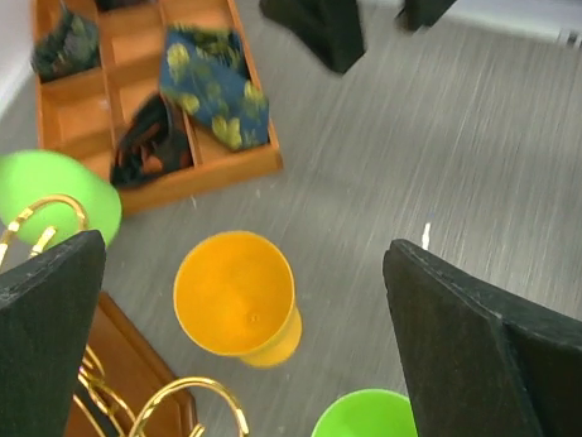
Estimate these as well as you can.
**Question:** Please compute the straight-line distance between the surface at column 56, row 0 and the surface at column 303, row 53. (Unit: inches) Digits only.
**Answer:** 13.8

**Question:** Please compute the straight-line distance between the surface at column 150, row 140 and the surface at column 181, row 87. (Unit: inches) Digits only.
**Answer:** 2.6

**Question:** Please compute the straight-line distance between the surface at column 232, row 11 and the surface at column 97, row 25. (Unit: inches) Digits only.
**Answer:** 6.7

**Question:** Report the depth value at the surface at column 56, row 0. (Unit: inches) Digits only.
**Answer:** 24.8

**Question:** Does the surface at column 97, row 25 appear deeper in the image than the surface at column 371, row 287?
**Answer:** yep

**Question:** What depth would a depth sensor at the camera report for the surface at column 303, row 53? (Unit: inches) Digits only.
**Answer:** 23.5

